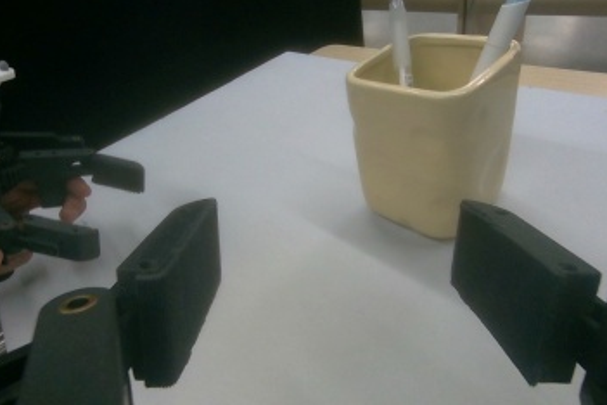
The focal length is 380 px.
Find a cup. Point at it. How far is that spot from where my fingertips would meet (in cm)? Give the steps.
Where the fingertips would meet: at (331, 219), depth ≈ 11.2 cm
Cup: at (431, 127), depth ≈ 20.1 cm
Forward = object depth - fingertip depth = 20.1 - 11.2 = 8.9 cm
Right of the fingertips ≈ 6.1 cm
Down from the fingertips ≈ -4.4 cm
Total distance = √(forward² + right² + down²) = √(8.9² + 6.1² + (-4.4)²) = 11.7 cm
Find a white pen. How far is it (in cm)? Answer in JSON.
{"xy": [398, 12], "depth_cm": 24.4}
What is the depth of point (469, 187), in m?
0.226
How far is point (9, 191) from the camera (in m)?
0.267
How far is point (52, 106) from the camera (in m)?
0.982
